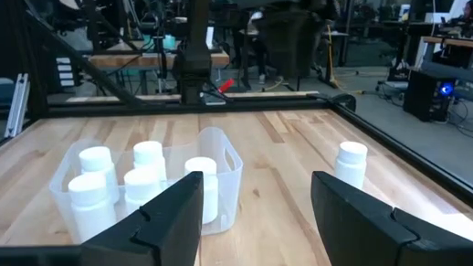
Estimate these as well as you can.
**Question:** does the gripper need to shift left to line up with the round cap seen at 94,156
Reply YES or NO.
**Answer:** YES

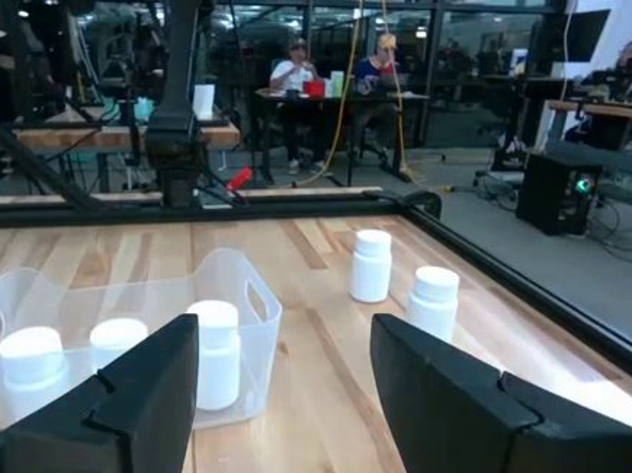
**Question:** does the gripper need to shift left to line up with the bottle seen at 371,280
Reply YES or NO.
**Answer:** NO

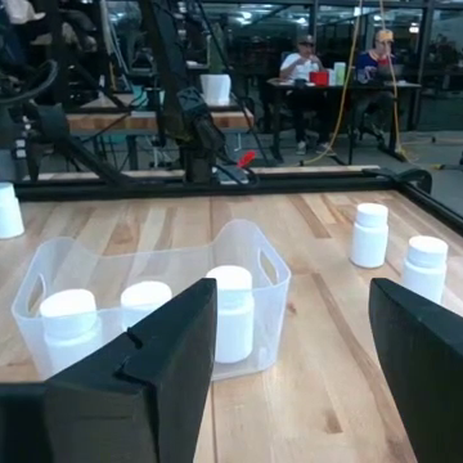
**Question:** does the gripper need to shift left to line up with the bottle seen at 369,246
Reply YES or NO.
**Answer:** NO

